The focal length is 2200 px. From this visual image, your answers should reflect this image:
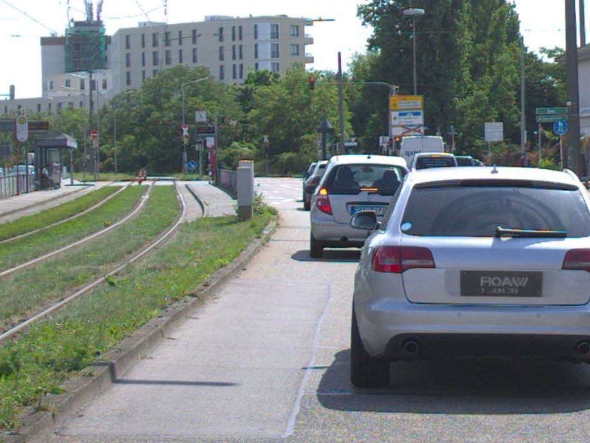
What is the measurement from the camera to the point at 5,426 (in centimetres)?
1105

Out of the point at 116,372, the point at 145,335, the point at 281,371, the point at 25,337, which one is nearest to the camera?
the point at 116,372

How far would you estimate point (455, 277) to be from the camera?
43.2 feet

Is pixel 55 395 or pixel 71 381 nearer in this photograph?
pixel 55 395

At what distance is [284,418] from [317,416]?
0.72 ft

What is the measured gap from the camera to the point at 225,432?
39.7 feet

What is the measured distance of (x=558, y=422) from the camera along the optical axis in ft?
41.8

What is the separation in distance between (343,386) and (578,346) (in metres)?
2.10

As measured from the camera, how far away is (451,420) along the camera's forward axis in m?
12.9

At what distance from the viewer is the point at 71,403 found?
12216mm

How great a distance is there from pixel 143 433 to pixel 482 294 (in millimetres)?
2278

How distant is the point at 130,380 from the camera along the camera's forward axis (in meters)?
14.8

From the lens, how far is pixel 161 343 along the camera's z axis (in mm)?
16784

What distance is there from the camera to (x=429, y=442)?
11.9 metres

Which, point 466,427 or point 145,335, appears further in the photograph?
point 145,335

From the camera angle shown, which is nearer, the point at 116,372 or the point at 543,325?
the point at 543,325

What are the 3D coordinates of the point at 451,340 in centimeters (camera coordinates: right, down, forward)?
(93, 70, 1309)

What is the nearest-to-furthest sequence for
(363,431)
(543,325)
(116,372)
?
(363,431) → (543,325) → (116,372)

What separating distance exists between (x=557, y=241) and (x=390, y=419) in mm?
1499

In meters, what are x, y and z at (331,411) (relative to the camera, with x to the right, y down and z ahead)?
(0.22, 1.12, 13.15)

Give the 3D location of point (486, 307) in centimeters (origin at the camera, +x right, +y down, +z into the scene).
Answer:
(114, 51, 1315)

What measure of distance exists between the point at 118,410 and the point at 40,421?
1.47 meters

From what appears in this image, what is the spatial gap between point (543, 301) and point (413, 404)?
1.13 meters
